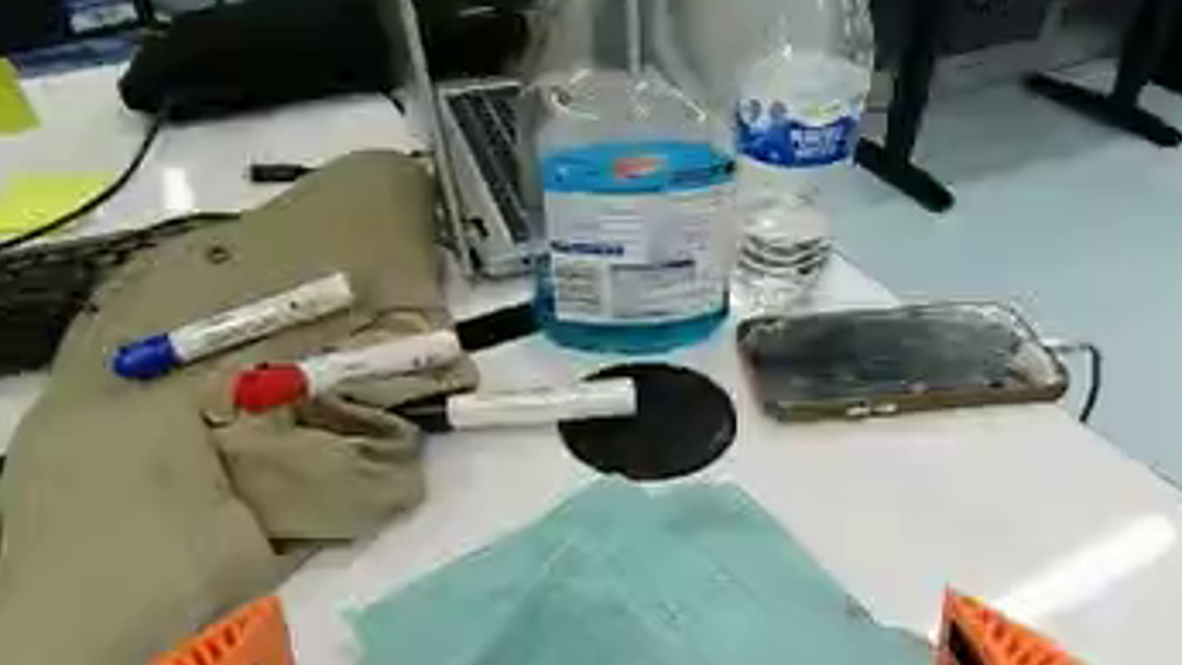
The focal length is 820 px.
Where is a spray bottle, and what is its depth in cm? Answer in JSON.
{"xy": [628, 162], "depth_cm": 38.2}
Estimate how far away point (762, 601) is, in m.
0.305
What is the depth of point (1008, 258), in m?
2.041
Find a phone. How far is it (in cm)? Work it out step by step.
Location: (933, 354)
Opposite edges: (747, 372), (1048, 347)
Size in pixels = sqrt((1048 - 747)^2 + (372 - 347)^2) = 302 px
Actual size: about 16.5 cm
Distance from the camera = focal length * actual size / size in pixels = 820 * 16.5 / 302 = 44.8 cm
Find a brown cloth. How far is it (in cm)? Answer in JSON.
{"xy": [149, 509], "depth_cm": 34.2}
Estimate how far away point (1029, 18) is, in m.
2.701
